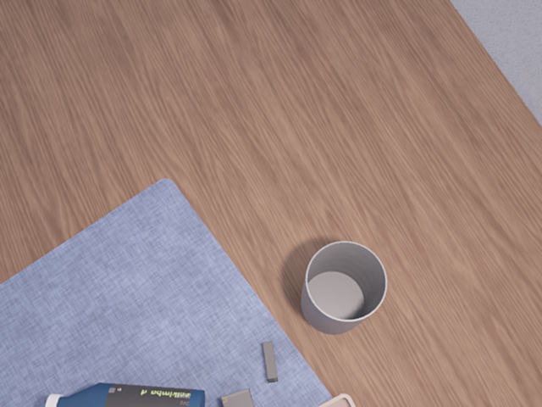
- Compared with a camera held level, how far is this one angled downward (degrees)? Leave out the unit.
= 70
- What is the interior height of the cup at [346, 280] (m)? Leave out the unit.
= 0.150
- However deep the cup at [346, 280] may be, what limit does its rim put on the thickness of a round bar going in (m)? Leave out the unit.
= 0.096
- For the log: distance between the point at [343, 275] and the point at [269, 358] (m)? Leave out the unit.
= 0.164
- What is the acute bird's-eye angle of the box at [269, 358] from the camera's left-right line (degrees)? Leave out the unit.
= 82
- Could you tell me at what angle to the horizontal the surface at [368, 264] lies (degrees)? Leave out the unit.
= 90
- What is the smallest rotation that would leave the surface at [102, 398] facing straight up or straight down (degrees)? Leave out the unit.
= 24
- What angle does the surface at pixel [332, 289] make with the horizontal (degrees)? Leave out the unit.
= 0
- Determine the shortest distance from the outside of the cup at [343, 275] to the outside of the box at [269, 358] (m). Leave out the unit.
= 0.059
